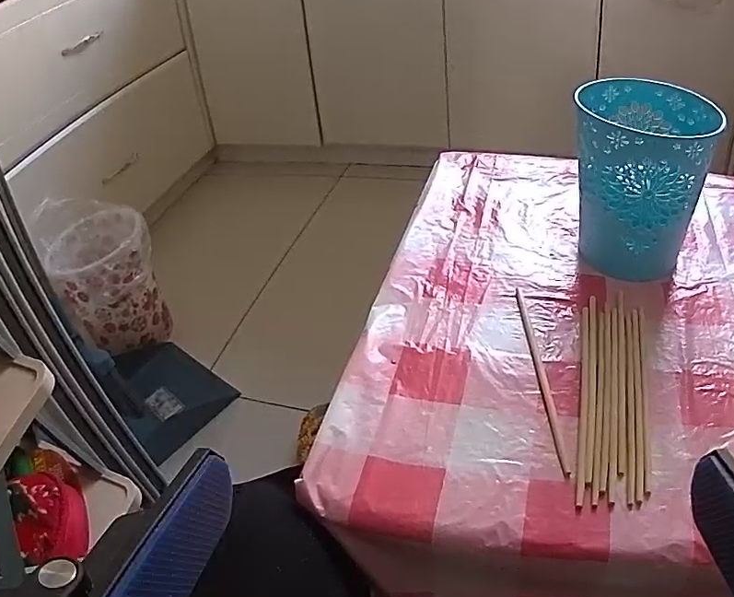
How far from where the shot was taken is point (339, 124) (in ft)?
4.986

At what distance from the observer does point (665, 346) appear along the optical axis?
1.374 feet

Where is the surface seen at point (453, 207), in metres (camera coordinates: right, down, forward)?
(0.092, -0.098, 0.600)

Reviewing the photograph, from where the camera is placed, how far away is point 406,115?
1.440 m

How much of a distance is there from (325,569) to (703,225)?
1.661ft

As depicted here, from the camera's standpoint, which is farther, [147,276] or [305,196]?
[305,196]

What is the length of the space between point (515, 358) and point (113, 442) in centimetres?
56.1

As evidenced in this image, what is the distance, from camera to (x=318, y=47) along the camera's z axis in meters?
1.380

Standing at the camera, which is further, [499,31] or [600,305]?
[499,31]

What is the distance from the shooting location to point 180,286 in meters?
1.295

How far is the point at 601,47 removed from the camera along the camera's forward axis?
113.9 cm

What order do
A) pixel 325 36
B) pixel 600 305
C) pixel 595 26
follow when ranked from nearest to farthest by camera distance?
1. pixel 600 305
2. pixel 595 26
3. pixel 325 36

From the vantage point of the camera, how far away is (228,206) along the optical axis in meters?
1.528

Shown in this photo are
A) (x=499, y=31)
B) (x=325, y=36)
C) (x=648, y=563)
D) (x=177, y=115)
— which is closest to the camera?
(x=648, y=563)

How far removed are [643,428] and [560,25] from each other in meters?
1.092

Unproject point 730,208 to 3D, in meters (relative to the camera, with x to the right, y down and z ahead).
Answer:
(0.412, -0.105, 0.547)

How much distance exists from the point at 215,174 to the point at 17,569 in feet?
4.864

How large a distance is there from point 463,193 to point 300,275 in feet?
2.290

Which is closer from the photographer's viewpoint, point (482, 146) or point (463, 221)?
point (463, 221)

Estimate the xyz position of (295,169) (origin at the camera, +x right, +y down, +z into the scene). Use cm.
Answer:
(-21.6, -37.3, 162.9)

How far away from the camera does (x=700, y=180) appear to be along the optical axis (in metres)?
0.410

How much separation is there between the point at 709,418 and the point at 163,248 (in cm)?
135.2

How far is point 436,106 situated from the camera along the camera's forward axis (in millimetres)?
1394
